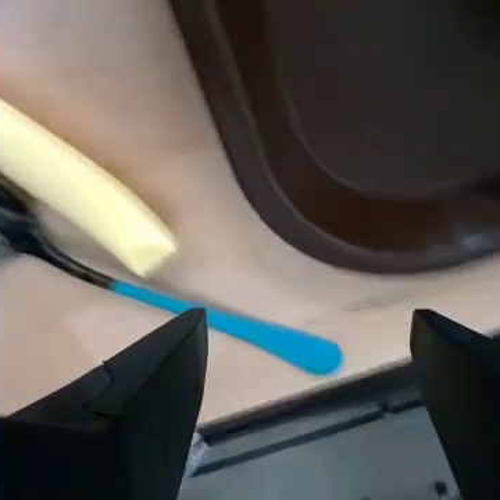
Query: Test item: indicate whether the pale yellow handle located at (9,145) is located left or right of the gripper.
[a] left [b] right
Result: [a]
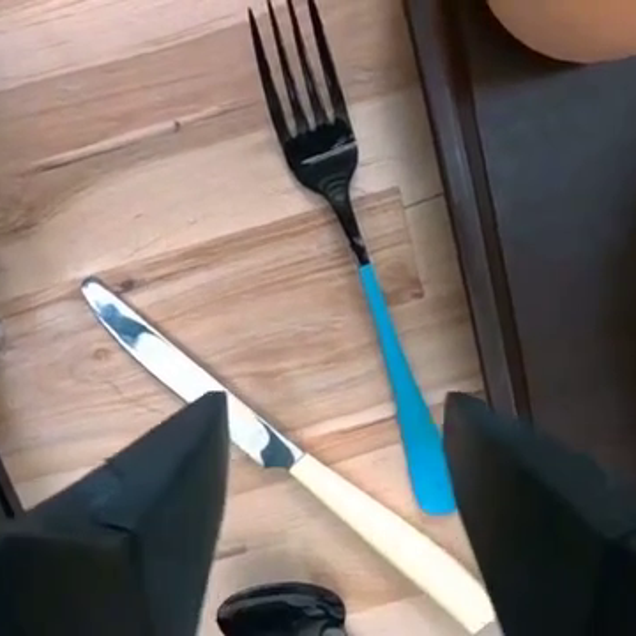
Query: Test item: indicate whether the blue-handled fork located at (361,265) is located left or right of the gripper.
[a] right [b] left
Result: [a]
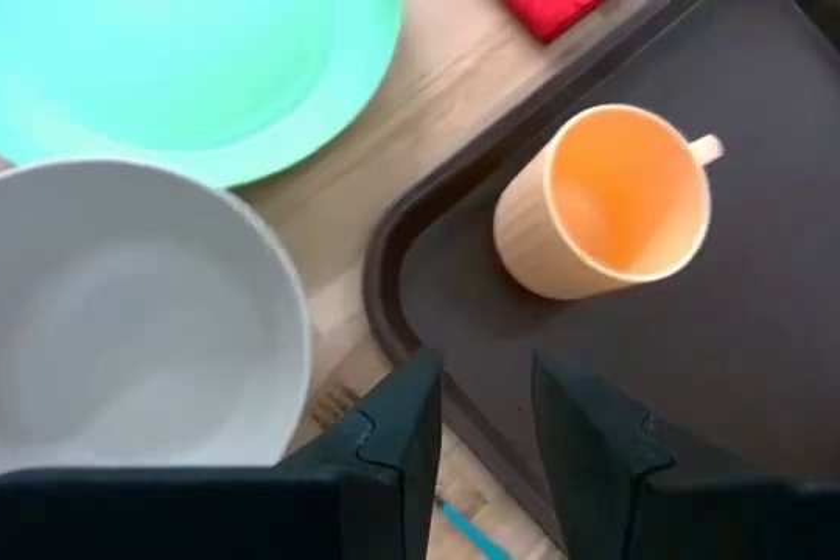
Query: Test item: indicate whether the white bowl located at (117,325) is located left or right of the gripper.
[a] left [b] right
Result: [a]
